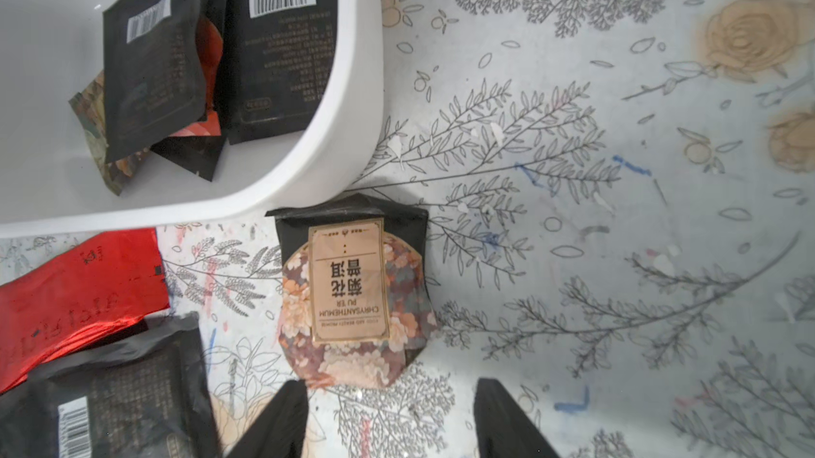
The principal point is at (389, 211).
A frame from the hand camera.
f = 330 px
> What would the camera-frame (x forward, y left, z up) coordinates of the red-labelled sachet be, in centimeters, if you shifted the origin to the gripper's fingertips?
[7.6, 15.6, 1.3]
